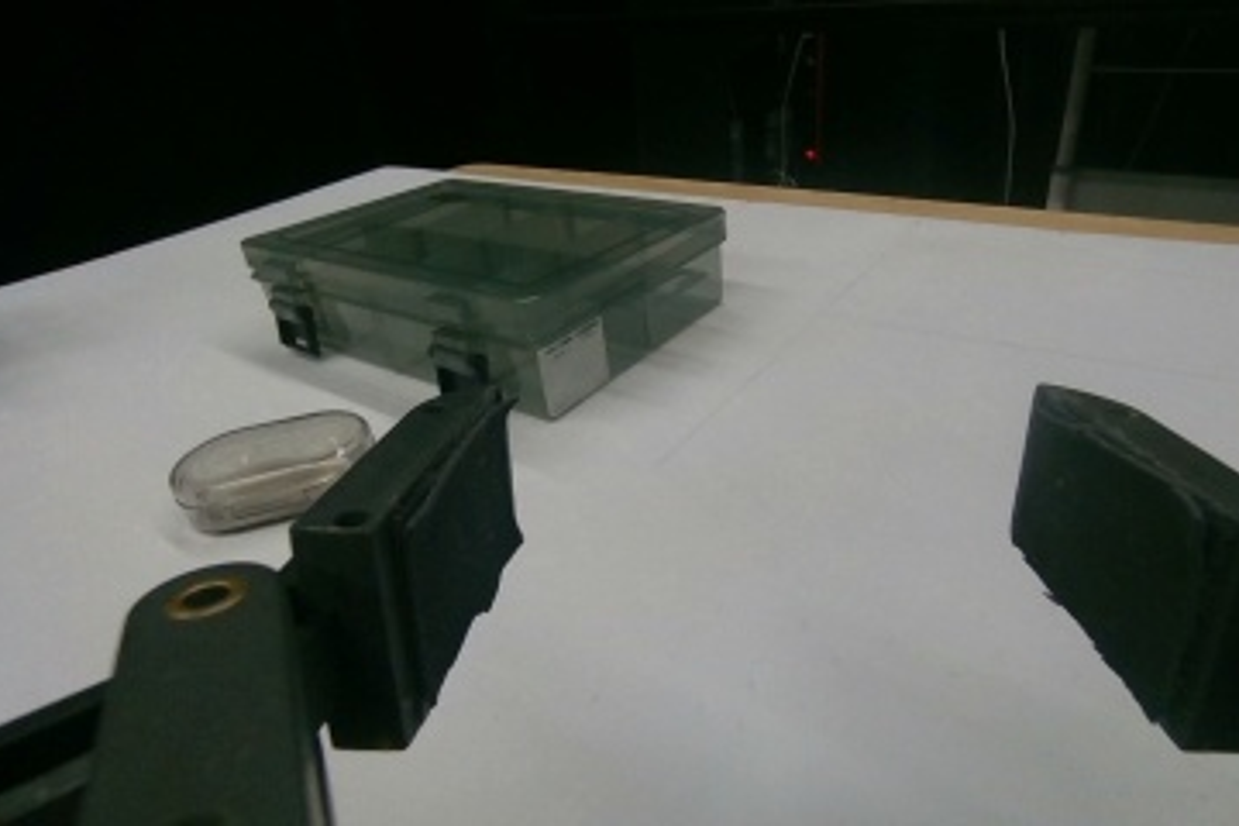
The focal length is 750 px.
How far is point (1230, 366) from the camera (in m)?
0.284
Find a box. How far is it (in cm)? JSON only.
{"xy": [497, 283], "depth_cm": 27.6}
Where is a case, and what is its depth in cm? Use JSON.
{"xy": [270, 469], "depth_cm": 24.5}
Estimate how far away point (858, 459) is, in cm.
25.2
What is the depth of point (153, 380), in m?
0.348
